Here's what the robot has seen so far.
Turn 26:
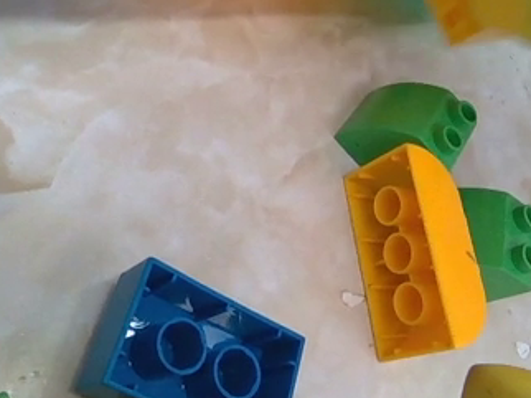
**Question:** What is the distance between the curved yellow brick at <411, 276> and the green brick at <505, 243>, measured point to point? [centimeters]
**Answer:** 3.8

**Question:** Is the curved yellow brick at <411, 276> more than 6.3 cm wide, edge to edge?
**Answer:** no

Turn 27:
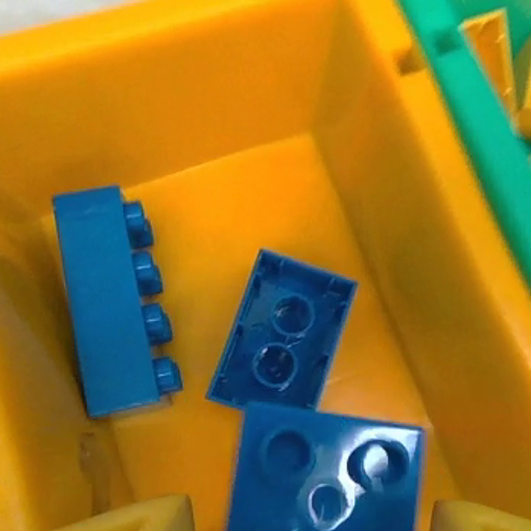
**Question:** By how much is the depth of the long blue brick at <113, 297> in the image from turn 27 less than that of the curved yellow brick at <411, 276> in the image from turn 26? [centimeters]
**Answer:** 3.8

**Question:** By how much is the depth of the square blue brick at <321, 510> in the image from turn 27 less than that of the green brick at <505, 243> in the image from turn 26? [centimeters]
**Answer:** 11.8

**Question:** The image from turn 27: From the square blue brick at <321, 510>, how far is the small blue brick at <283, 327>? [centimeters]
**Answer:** 8.3

